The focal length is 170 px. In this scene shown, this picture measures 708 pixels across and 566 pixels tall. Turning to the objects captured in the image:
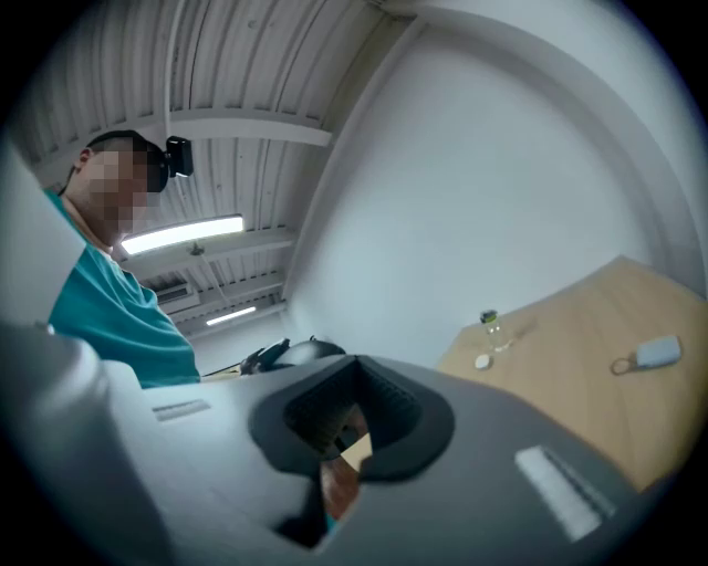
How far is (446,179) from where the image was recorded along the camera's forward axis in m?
0.754

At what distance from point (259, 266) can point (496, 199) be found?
3.547 m

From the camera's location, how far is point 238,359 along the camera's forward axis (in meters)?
3.617

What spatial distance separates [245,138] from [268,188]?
0.630 m

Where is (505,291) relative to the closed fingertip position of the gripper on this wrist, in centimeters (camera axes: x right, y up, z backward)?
(74.1, -1.3, -55.6)

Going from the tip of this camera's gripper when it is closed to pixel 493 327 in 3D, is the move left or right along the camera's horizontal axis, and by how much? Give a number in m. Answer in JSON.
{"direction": "right", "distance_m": 0.477}

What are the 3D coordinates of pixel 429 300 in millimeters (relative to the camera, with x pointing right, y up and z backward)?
(484, -144, -1033)

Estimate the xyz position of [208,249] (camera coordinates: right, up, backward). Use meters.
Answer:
(-1.876, 0.367, -1.734)

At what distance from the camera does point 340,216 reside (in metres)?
1.522

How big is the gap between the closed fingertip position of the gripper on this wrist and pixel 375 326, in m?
1.511

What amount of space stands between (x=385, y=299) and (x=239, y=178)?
5.969 ft

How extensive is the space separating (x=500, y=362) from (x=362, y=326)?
1384 millimetres

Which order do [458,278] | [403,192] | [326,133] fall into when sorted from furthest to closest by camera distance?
[326,133], [403,192], [458,278]

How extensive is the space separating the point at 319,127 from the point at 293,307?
11.135ft

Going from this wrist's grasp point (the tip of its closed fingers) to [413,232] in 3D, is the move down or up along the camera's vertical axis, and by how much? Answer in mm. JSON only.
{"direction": "up", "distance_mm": 338}

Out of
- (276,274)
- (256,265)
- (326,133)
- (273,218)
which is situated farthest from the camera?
(276,274)

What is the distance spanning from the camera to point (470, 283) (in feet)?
2.623

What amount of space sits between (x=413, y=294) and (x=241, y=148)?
6.162 feet

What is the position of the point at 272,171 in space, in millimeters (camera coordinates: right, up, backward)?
(-856, 1103, -1473)

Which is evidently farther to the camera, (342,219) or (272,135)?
(342,219)

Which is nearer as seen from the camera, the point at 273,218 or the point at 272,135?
the point at 272,135

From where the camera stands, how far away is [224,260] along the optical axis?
229.9 centimetres

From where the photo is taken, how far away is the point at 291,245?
2.542 m

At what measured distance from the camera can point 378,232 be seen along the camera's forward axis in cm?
122.5

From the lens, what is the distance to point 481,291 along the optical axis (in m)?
0.759

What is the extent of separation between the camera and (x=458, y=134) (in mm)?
617

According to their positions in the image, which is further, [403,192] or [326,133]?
[326,133]
